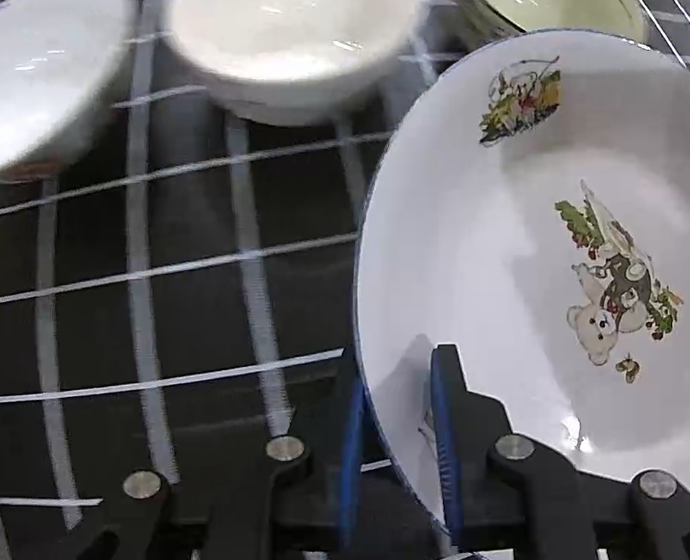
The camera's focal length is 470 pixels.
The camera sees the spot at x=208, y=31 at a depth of 180 millimeters.
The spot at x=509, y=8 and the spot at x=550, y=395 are 210 millimeters apart.
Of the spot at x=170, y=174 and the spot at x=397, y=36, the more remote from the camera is the spot at x=170, y=174.
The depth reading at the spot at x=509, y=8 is 216 millimeters.
